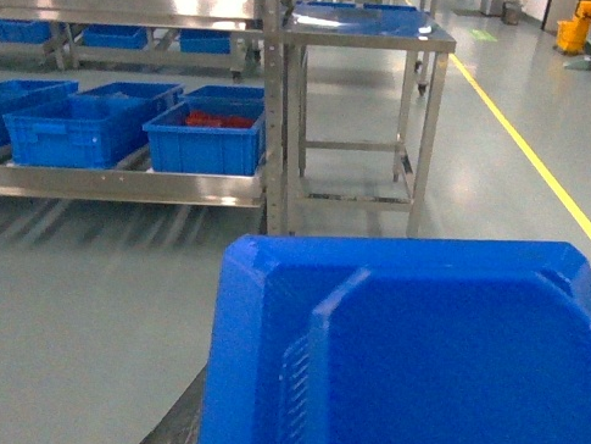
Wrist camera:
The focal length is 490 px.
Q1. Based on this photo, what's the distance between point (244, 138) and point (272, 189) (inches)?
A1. 9.8 in

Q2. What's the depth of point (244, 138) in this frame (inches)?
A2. 61.8 in

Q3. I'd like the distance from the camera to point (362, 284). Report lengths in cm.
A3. 6.2 cm

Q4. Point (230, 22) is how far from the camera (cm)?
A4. 135.2 cm

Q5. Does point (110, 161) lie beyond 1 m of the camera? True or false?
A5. true

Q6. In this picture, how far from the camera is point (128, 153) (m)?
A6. 1.813 m

